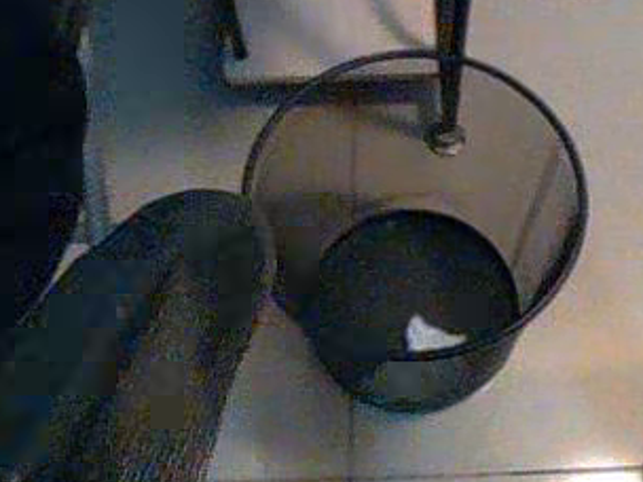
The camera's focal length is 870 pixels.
**Question:** Would you say the surface at (70,480) sits under 100 millimetres away from the camera?
A: Yes
B: No
**Answer:** A: Yes

**Question:** I want to know how far the surface at (168,470) is from the camera.
A: 81 millimetres
B: 178 millimetres
**Answer:** A: 81 millimetres

**Question:** does the surface at (79,362) sit further than 140 millimetres away from the lens
A: Yes
B: No
**Answer:** B: No

**Question:** Which one is deeper in the image, the surface at (56,178) or the surface at (119,381)?
A: the surface at (119,381)
B: the surface at (56,178)
**Answer:** B: the surface at (56,178)

